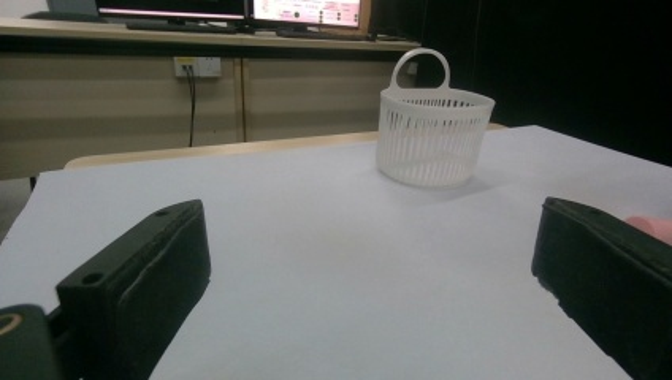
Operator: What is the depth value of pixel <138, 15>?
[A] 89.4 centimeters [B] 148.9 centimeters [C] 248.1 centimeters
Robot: B
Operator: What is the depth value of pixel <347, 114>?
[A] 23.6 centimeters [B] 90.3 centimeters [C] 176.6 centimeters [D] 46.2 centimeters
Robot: C
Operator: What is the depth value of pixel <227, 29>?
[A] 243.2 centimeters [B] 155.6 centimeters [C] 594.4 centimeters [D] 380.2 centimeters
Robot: B
